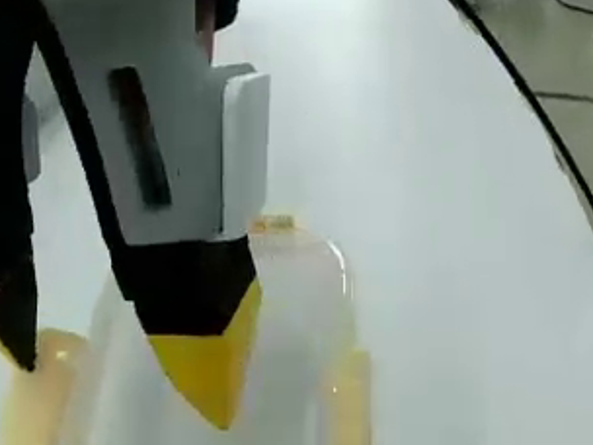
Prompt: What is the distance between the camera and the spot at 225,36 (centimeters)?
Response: 51.8

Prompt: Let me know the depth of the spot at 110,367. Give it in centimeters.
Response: 22.5

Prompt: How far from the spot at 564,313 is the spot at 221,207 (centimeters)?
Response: 22.2

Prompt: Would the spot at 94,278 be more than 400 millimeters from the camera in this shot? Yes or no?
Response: No.

